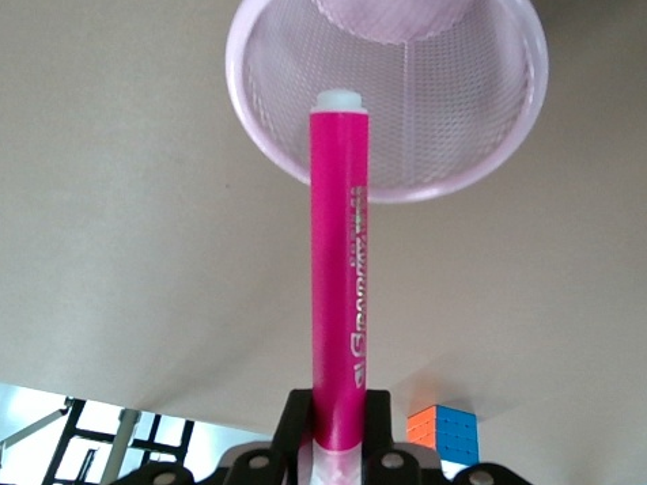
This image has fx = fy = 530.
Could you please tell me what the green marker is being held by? The marker is pink, held by a black gripper.
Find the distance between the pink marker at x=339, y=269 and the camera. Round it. 0.13m
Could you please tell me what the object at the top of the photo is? It is a pale pink mesh container with a round rim.
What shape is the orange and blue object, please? A cube.
